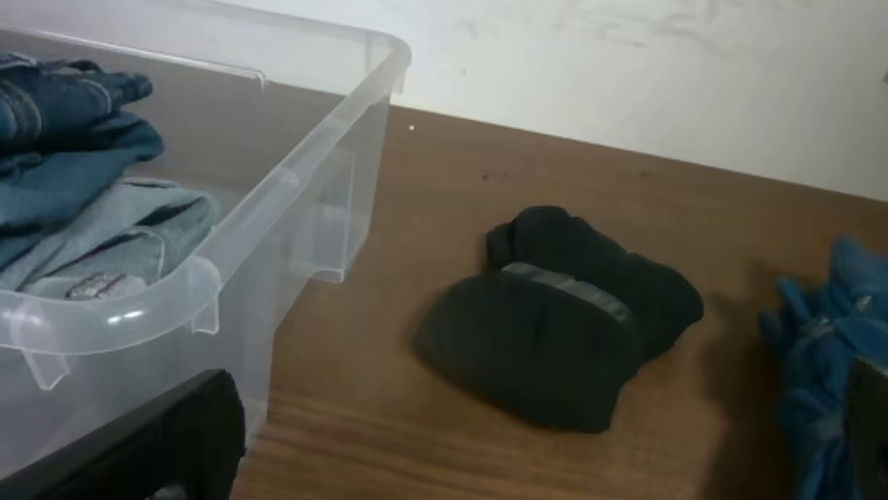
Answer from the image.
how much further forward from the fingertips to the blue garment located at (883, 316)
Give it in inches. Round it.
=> 8 inches
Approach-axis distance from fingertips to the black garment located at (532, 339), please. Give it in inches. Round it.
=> 7 inches
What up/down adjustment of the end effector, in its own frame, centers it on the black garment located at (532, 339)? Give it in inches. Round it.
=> 5 inches down
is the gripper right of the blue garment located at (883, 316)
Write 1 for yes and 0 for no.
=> 0
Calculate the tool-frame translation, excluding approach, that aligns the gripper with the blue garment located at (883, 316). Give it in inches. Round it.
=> 9 inches right and 6 inches down
